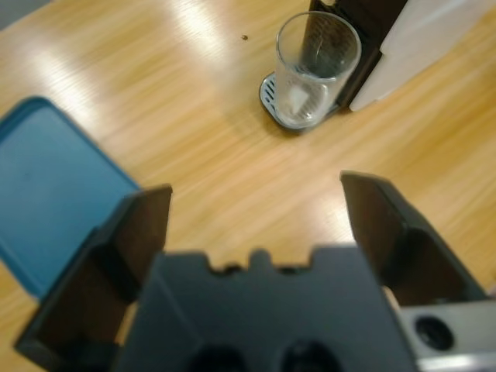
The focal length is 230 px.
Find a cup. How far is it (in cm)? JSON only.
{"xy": [318, 44], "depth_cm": 23.3}
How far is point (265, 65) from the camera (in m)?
0.316
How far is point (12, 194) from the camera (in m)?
0.277
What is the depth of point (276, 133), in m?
0.296
